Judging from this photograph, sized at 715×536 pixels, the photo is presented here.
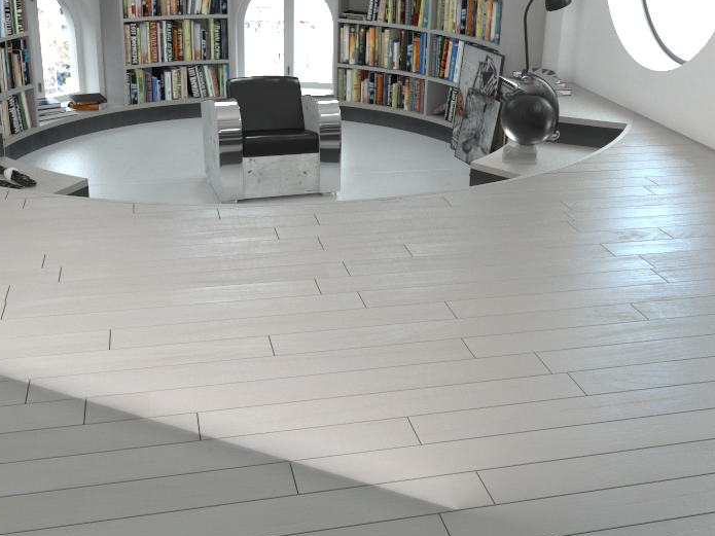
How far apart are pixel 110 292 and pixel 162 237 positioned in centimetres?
52

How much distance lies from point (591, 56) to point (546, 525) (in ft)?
15.9

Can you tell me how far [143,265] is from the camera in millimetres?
3322

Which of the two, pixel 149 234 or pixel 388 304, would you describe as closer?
pixel 388 304

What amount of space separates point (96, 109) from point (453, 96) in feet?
9.61

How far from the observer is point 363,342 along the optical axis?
9.28ft

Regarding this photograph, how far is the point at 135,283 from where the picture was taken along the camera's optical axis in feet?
10.4

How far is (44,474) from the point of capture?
7.21ft

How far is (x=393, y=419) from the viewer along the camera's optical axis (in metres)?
2.44

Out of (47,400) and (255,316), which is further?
(255,316)

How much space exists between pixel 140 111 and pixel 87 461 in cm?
594

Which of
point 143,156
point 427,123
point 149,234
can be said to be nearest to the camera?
point 149,234

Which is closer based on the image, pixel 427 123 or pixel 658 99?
pixel 658 99

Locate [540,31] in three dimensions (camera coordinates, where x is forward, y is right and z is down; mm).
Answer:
(6645, 1363, -1760)

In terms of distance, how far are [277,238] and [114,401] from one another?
125cm

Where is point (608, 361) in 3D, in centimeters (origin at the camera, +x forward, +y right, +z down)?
(275, 75, 28)

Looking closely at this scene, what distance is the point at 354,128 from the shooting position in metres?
7.89

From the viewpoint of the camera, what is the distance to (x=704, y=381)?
8.70ft

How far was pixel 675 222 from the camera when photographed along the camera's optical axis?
152 inches

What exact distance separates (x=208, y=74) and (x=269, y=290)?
524cm

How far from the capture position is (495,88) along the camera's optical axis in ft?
22.0

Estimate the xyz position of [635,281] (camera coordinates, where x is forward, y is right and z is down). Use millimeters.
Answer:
(3294, 1009, 49)

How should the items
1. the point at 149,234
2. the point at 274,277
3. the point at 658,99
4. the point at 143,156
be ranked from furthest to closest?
the point at 143,156 > the point at 658,99 > the point at 149,234 > the point at 274,277
